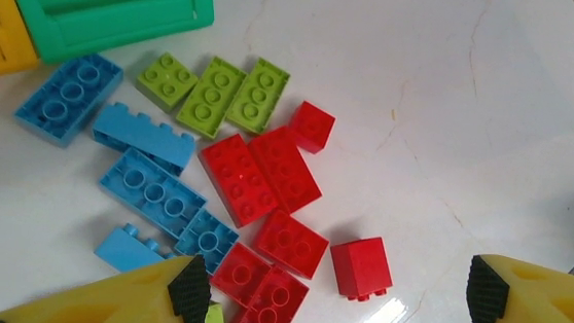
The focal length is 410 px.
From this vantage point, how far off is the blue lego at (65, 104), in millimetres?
I'd estimate 266 millimetres.
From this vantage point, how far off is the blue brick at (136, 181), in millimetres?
I'd estimate 268 millimetres.
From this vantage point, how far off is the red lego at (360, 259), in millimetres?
I'd estimate 307 millimetres.
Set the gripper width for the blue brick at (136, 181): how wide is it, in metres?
I'd say 0.031 metres.
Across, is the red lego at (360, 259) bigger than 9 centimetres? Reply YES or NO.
NO
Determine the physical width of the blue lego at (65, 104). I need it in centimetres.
About 3.6 centimetres across.
